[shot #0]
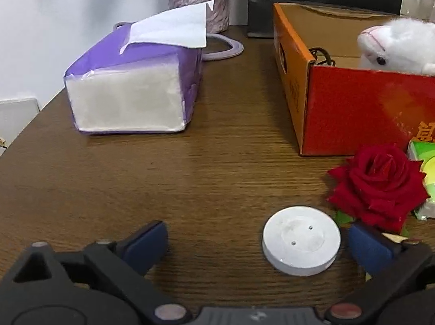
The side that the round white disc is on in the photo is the right.
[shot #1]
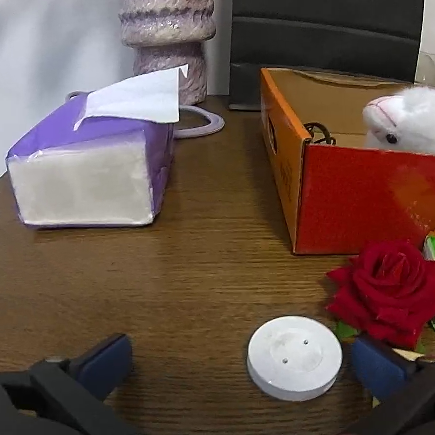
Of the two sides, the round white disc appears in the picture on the right.
